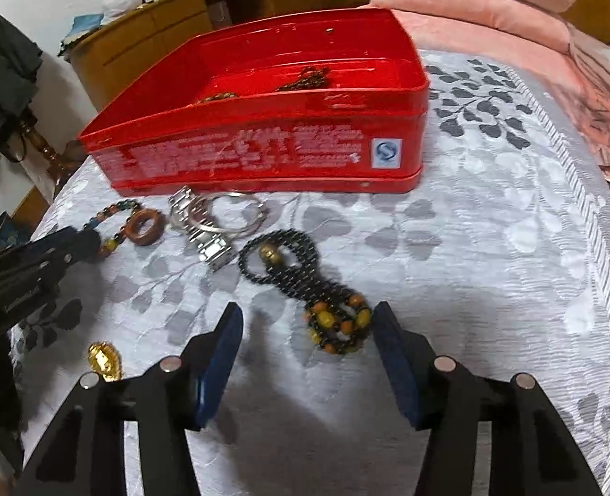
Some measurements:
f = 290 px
How much further from the lens than pixel x=396, y=434 is pixel x=291, y=368? Tell me briefly.
Answer:
Approximately 1.0 inches.
am i right that pixel x=156, y=17 is further from camera than pixel x=372, y=258
(yes/no)
Answer:
Yes
Tell me the distance between pixel x=325, y=447 and pixel x=156, y=17. Answer in a sentence.
Answer:
I get 71.1 inches.
From where this photo was taken, how far away is pixel x=175, y=12? Answer in a sentence.
Answer:
Its depth is about 43.3 inches.
